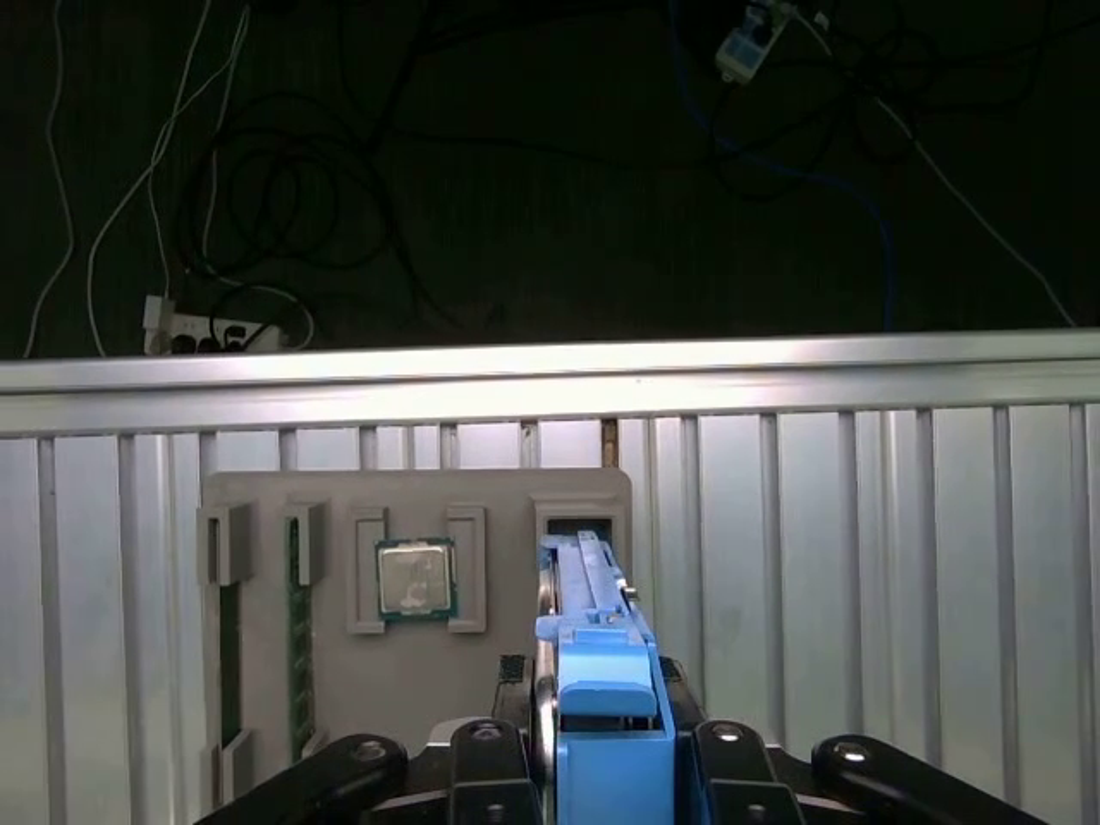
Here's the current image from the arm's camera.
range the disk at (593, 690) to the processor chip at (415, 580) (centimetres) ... 20.7
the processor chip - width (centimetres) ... 3.6
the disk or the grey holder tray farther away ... grey holder tray
